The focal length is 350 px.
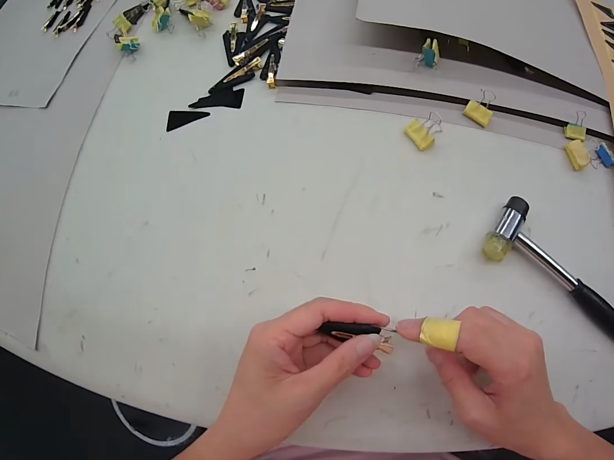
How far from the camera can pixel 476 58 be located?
29.9cm

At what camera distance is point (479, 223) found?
0.925ft

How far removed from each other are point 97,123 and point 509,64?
46.8cm

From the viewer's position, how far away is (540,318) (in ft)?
0.846

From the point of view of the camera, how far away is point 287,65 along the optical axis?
0.328 meters

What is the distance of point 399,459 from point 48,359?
1.322 feet

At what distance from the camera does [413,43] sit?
319mm

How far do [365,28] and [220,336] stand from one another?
1.099ft

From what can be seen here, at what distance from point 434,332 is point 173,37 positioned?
43.2 cm

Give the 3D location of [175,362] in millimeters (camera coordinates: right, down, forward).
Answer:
(-119, 117, 281)

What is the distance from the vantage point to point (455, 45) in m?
0.305

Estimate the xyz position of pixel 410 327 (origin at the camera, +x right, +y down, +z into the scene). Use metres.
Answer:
(0.067, 0.063, 0.213)

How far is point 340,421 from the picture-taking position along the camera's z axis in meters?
0.256

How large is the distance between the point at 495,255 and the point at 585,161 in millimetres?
163

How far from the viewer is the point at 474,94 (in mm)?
300

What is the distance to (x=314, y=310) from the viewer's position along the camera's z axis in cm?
22.1

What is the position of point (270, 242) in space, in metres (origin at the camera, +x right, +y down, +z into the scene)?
(-0.031, 0.011, 0.297)

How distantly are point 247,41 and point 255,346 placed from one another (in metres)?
0.318
